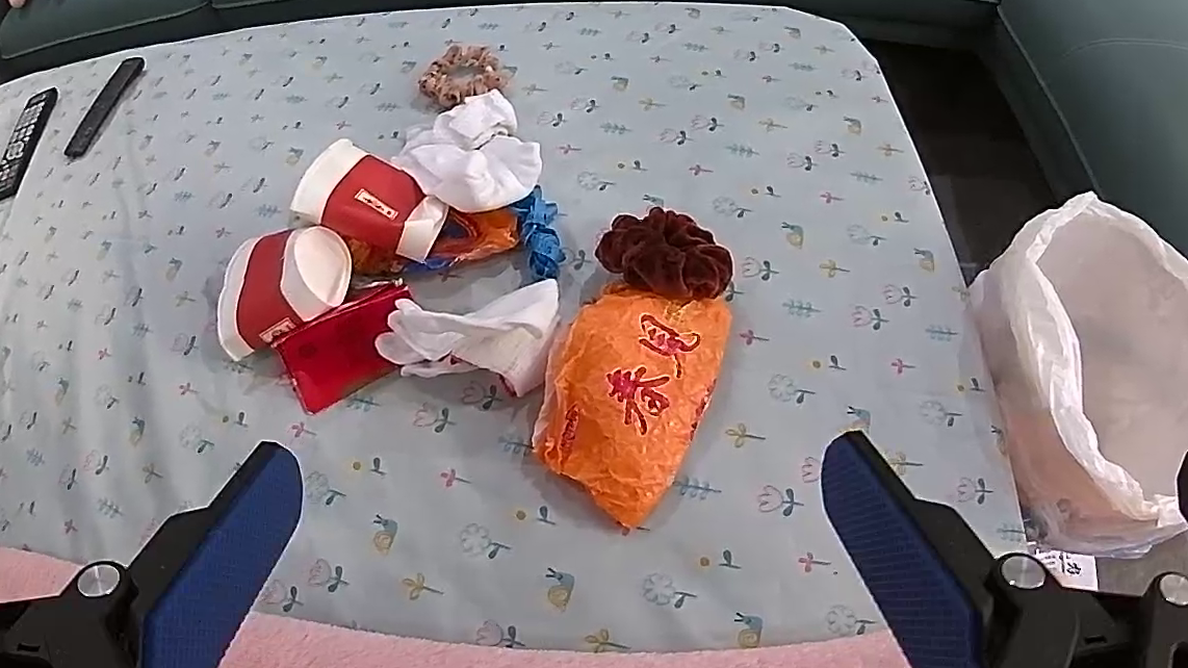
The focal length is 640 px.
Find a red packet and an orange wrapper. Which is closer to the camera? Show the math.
Red packet: pixel (332, 359), depth ≈ 36.8 cm
Orange wrapper: pixel (633, 374), depth ≈ 32.5 cm
Compare the depths: 32.5 < 36.8
Closer to the camera: orange wrapper
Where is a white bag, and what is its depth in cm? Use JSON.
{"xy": [1106, 340], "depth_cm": 41.5}
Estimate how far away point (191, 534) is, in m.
0.077
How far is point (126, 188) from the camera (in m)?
0.494
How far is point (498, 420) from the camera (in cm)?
34.8
